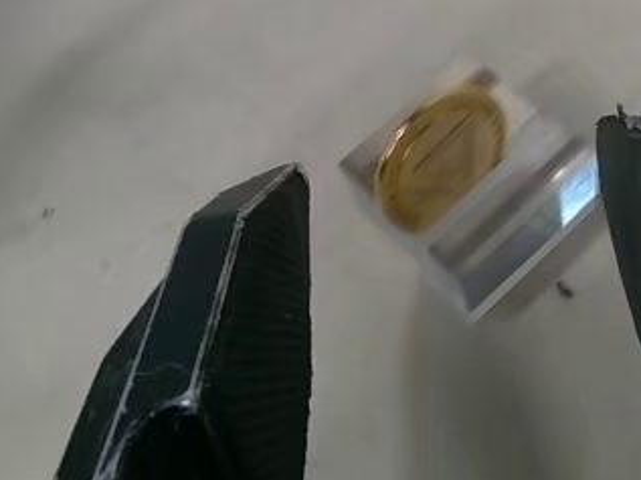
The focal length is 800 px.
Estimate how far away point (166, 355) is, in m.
0.066
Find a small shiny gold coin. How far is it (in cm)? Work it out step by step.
Pixel: (451, 138)
Opposite edges: (383, 205), (496, 101)
Span in pixels = sqrt((496 - 383)**2 + (205 - 101)**2) = 154 px
Physical span ~ 2.4 cm
Distance from the camera = focal length * physical span / span in pixels = 800 * 2.4 / 154 = 12.5 cm
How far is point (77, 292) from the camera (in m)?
0.132
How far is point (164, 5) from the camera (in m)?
0.169
